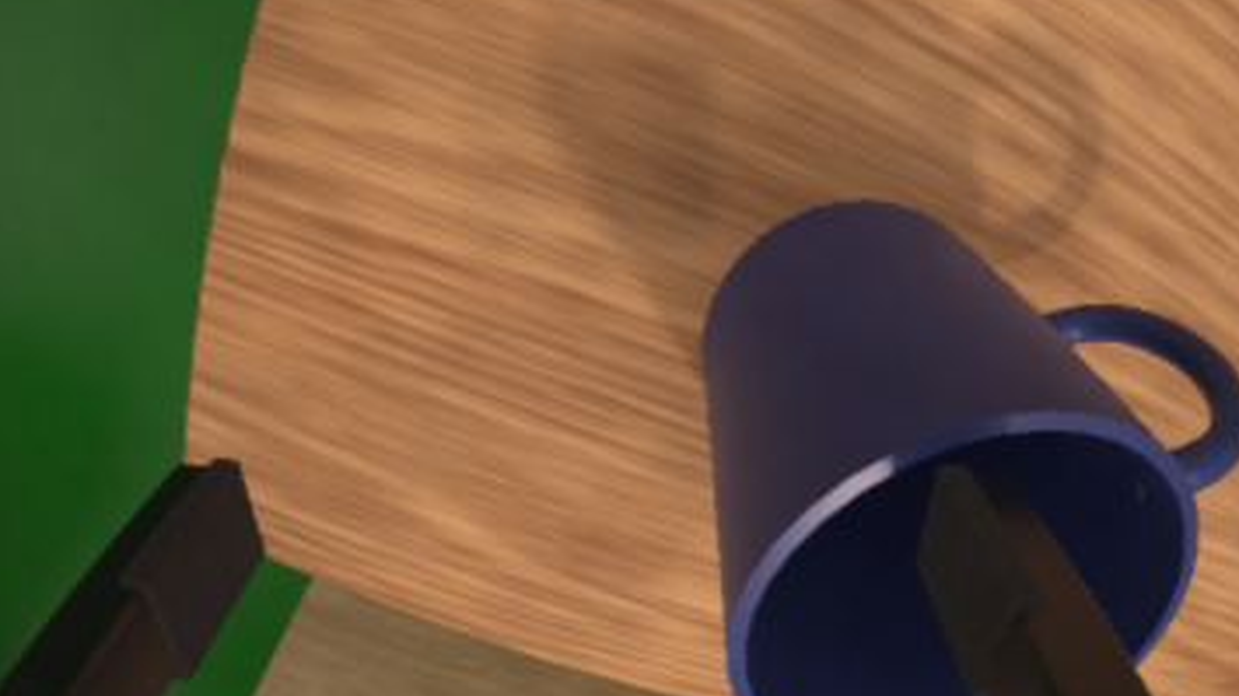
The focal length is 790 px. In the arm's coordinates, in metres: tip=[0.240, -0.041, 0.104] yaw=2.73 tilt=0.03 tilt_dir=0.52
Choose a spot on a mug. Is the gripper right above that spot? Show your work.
Mug: pixel (890, 386)
Spot straight below the gripper: (619, 257)
Offset right in the image ≈ 0.047 m
Offset up in the image ≈ 0.013 m (as if seen from straight overhead; perspective puts the point's pixel below the landing spot)
Image right, in the arm's axes = (cos(yaw), sin(yaw)) = (cos(2.73), sin(2.73)) = (-0.916, 0.400)
Image up, in the arm's axes = (-sin(yaw), cos(yaw)) = (-0.400, -0.916)
Move = offset right × image right + offset up × image up = 0.047 × (-0.916, 0.400) + 0.013 × (-0.400, -0.916) = (-0.048, 0.007) m
Target = tip + move = (0.240, -0.041) + (-0.048, 0.007) = (0.192, -0.034) m
Length of the move = √((-0.048)² + 0.007²) = 0.049 m
Lined up (within 0.02 m)? 0.049 ≥ 0.02, so no
